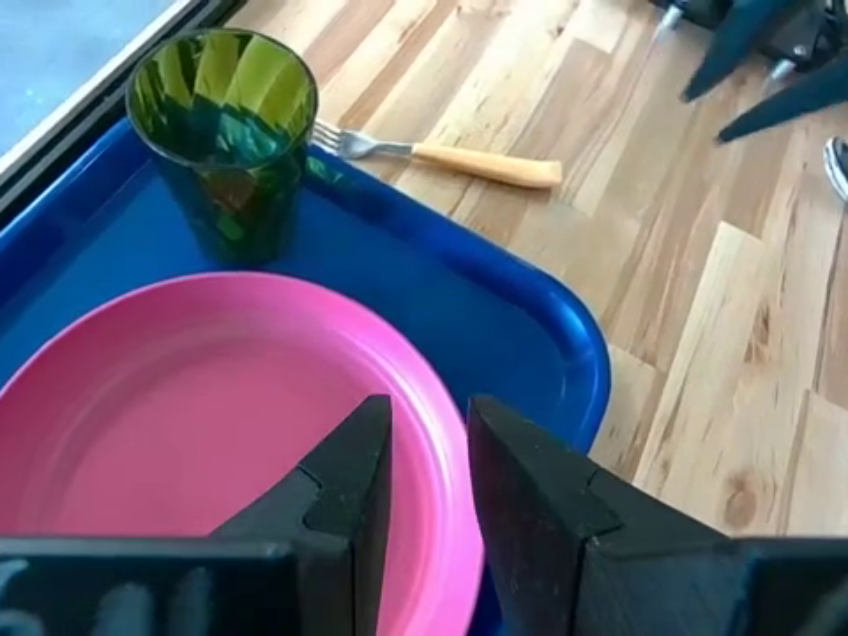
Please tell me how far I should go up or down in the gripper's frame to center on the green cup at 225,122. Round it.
0.05m up.

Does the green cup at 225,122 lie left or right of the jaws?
Left.

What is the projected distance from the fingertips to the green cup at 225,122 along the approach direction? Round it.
Approximately 0.26m.

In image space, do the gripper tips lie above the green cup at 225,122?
No.

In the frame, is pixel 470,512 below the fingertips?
Yes.

